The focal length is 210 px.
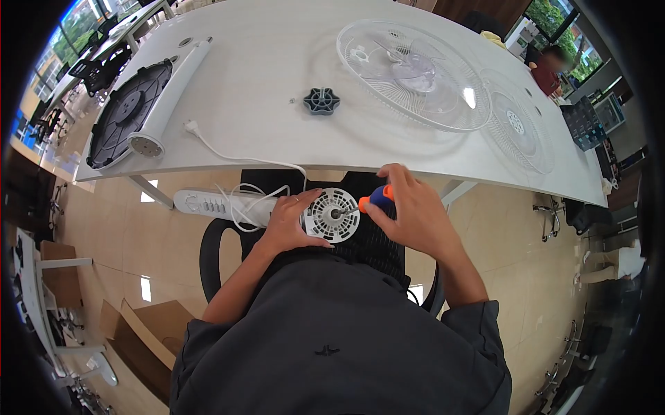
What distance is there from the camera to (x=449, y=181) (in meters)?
0.827

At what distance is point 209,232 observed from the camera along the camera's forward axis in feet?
1.520

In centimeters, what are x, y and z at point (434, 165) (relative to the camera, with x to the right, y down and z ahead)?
(23.1, -9.7, 42.5)

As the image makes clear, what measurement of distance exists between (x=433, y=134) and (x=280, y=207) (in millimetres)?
388

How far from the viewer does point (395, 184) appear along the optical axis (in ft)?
0.876

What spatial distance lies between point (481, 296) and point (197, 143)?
656mm

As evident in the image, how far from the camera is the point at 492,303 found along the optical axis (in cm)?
27.3

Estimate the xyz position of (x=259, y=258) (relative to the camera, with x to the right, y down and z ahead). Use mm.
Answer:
(-133, 93, 378)

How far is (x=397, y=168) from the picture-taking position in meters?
0.269

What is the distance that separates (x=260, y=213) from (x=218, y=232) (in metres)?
0.127

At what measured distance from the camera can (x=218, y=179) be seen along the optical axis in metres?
1.213

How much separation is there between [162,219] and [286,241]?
3.848ft

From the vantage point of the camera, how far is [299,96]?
43.0 cm

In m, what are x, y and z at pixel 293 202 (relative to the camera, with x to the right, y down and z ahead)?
(-0.071, -0.013, 0.413)

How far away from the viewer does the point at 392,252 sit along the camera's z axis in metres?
0.481

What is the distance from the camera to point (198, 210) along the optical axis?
1.566ft
